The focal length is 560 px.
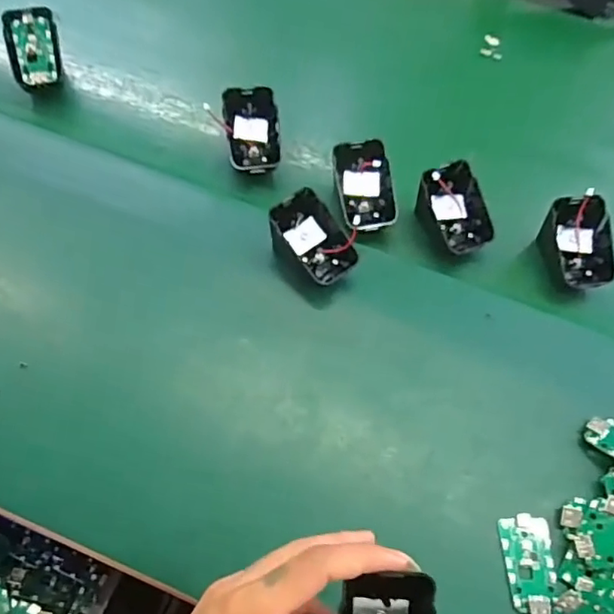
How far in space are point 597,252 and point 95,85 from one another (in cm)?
45.6

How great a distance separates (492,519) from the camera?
14.08 inches

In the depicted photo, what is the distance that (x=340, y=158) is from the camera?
483 mm

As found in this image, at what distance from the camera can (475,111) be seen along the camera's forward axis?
0.811 metres

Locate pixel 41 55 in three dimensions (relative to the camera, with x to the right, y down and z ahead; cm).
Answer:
(-23.4, -20.7, 54.1)

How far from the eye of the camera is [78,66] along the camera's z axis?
57.5 centimetres

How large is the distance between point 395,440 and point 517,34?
1.883ft

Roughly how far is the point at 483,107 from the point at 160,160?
46.4 centimetres

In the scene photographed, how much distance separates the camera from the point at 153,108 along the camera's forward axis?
55.4 cm

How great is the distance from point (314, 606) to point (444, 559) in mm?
122

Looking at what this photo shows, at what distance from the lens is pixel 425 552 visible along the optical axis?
13.68 inches

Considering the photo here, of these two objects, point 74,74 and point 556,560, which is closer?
point 556,560

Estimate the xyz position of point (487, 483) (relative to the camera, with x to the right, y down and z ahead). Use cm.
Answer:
(12.3, 12.4, 37.1)

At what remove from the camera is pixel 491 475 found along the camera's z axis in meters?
0.375

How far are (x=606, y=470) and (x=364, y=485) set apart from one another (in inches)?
6.53

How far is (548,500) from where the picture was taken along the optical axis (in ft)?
1.210

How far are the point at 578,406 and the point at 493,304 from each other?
0.099 metres

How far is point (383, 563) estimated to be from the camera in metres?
0.234

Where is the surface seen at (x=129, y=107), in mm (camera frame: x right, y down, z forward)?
(-162, -167, 551)
